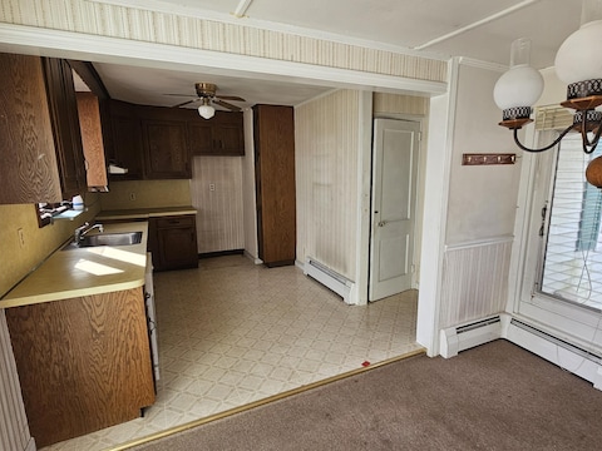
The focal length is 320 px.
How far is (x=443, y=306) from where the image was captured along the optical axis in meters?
2.63

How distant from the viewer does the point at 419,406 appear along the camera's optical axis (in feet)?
6.89

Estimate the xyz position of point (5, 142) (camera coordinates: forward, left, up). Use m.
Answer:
(1.60, 1.42, 0.40)

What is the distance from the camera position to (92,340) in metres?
1.88

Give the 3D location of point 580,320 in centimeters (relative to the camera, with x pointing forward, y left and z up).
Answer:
(240, -213, -72)

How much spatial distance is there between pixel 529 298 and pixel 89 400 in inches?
132

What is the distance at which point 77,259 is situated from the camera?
2411mm

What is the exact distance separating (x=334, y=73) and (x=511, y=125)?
1.06m

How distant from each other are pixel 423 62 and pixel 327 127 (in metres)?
1.77

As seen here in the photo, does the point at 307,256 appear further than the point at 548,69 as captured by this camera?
Yes

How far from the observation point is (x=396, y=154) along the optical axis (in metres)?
3.60

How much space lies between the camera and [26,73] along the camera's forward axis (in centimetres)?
158

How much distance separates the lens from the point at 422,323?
275cm

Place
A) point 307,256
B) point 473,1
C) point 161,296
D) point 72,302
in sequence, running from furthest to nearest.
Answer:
1. point 307,256
2. point 161,296
3. point 72,302
4. point 473,1

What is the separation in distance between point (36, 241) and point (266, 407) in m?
1.96

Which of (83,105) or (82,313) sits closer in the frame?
(82,313)

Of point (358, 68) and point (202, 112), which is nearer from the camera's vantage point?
point (358, 68)

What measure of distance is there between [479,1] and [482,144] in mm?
1234

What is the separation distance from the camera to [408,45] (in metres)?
2.10

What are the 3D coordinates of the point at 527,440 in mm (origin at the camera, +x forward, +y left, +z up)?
(1822, -1306, -1238)

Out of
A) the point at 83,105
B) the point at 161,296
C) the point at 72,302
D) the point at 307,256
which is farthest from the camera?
the point at 307,256

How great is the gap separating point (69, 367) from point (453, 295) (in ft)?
8.86

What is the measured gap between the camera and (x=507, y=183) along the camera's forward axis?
2.70m
